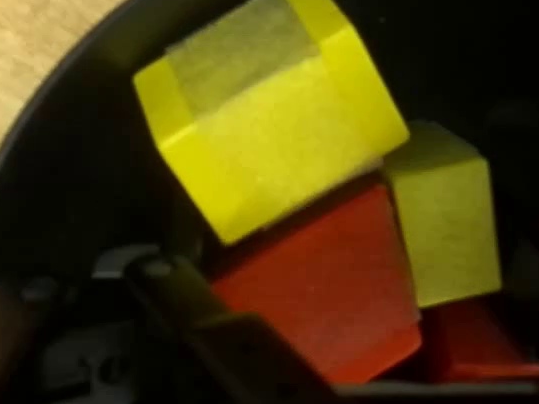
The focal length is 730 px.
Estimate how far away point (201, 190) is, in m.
0.132
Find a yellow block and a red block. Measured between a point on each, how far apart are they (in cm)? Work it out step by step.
Yellow block: pixel (438, 172), depth ≈ 14.0 cm
Red block: pixel (318, 277), depth ≈ 14.2 cm
Difference in the image plane ≈ 3.0 cm
Depth difference = 14.2 − 14.0 = 0.2 cm
Distance = √(difference in the image plane² + depth difference²) = √(3.0² + 0.2²) = 3.0 cm
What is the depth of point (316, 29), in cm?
12.6
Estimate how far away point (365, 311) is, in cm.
14.5
